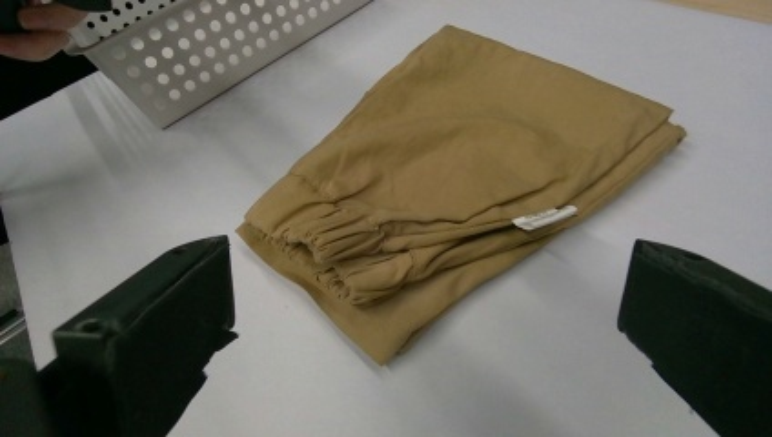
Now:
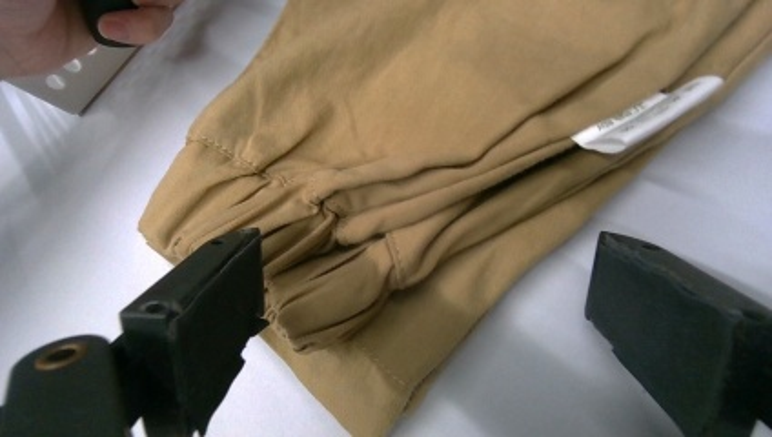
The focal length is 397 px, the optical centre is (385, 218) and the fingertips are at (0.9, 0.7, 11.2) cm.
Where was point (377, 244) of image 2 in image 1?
[404, 254]
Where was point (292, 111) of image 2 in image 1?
[358, 172]
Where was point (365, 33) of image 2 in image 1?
[411, 139]
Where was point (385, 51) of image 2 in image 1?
[419, 152]
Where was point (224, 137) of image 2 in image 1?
[317, 177]
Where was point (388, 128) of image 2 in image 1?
[414, 194]
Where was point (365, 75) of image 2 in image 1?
[405, 162]
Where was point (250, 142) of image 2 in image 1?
[331, 184]
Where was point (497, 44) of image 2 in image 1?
[483, 165]
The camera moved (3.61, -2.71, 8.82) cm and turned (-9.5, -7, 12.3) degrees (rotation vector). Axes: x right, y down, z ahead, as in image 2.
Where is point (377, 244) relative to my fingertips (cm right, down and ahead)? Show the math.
Match in image 1: (404, 254)
Lens distortion: small
Without the rotation = (404, 254) rotated by (9.5, 7, -12.3) degrees = (453, 178)
Disparity in x = 453 - 377 = 76 px
Pixels from centre = 453 - 385 = 68 px
Depth = (focal length * move right - pixels from centre * move ahead) / disparity = (397 * 3.61 - 68 * 8.82) / 76 = (1433.17 - 599.76) / 76 = 833.41 / 76 = 11.0 cm
Right of the camera = (x - centre x) * depth / focal length = (377 - 385) * 11.0 / 397 = -0.2 cm
Down from the camera = (y - centre y) * depth / focal length = (244 - 218) * 11.0 / 397 = 0.7 cm
Offset = (right, down, depth) - fingertips = (-0.2, 0.7, 11.0) - (0.9, 0.7, 11.2) = (-1.1, 0.0, -0.2) cm
Between the fingers? yes
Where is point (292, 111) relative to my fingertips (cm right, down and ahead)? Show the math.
Match in image 1: (358, 172)
Lens distortion: small
Without the rotation = (358, 172) rotated by (9.5, 7, -12.3) degrees = (390, 106)
Disparity in x = 390 - 292 = 98 px
Pixels from centre = 390 - 385 = 5 px
Depth = (focal length * move right - pixels from centre * move ahead) / disparity = (397 * 3.61 - 5 * 8.82) / 98 = (1433.17 - 44.1) / 98 = 1389.07 / 98 = 14.2 cm
Right of the camera = (x - centre x) * depth / focal length = (292 - 385) * 14.2 / 397 = -3.3 cm
Down from the camera = (y - centre y) * depth / focal length = (111 - 218) * 14.2 / 397 = -3.8 cm
Offset = (right, down, depth) - fingertips = (-3.3, -3.8, 14.2) - (0.9, 0.7, 11.2) = (-4.2, -4.5, 3.0) cm
Between the fingers? no
